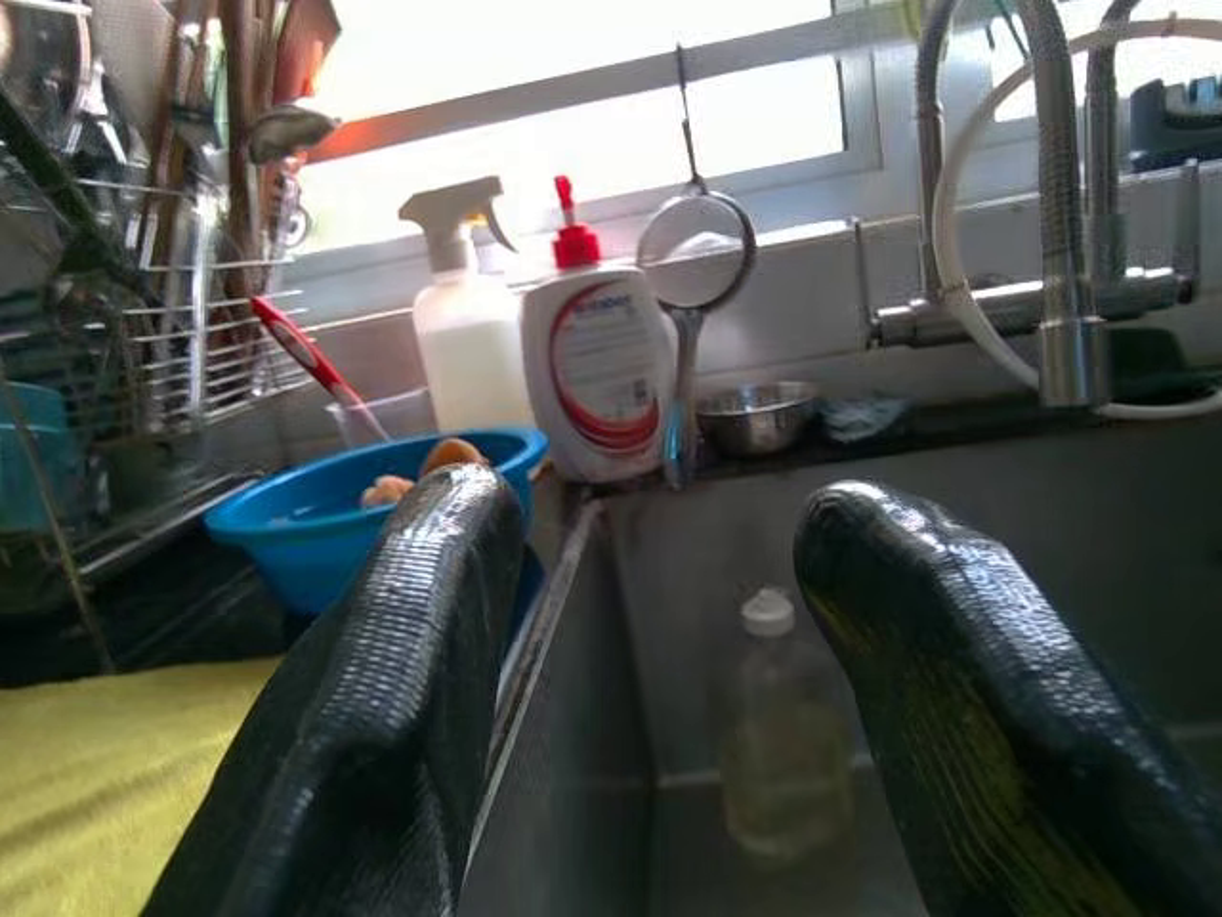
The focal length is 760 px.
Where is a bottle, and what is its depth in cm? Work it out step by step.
Pixel: (596, 342)
Edge pixels: (577, 224), (618, 478)
Span in pixels = sqrt((618 - 577)^2 + (478 - 224)^2) = 257 px
Physical span ≈ 16.2 cm
Distance = focal length * physical span / span in pixels = 760 * 16.2 / 257 = 47.9 cm
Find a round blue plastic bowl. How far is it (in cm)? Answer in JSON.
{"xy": [302, 526], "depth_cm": 31.3}
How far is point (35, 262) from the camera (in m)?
0.378
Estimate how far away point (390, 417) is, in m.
0.521
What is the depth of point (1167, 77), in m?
0.510
